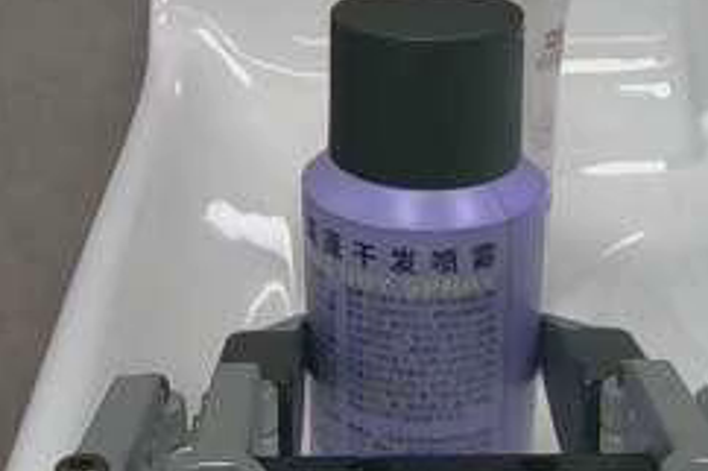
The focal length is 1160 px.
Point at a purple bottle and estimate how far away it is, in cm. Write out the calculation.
Pixel: (425, 206)
Edge pixels: (305, 219), (545, 219)
Apparent size = 545 − 305 = 240 px
True size ≈ 4.3 cm
Distance from the camera = focal length × true size / apparent size = 1160 × 4.3 / 240 = 20.8 cm
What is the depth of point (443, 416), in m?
0.208
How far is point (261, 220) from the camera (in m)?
0.391
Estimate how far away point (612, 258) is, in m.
0.386
